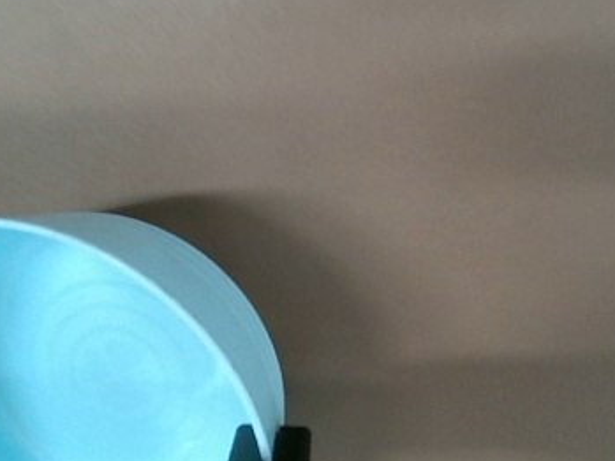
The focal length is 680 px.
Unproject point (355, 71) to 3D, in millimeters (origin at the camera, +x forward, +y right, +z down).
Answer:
(167, 12, -39)

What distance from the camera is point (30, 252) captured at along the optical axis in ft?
0.61

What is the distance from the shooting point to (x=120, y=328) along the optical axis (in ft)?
0.62

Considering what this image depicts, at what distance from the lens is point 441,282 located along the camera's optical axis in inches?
7.06

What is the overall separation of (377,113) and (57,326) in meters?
0.11

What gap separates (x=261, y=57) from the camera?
0.17m

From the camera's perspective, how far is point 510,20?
0.16 meters

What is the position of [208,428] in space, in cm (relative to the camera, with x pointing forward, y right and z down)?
(19.3, -2.8, 5.6)

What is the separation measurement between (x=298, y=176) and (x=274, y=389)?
54 mm

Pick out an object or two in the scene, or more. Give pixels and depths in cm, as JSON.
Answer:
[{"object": "blue bowl", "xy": [18, 393], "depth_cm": 20.1}]

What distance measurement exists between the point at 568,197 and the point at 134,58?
11.5cm

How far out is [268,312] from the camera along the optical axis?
0.19 metres

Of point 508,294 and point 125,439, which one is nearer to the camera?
point 508,294

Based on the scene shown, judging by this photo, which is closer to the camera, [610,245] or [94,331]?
[610,245]

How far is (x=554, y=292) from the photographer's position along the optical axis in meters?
0.17

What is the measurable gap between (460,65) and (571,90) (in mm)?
27

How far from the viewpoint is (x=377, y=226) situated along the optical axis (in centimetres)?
17.8
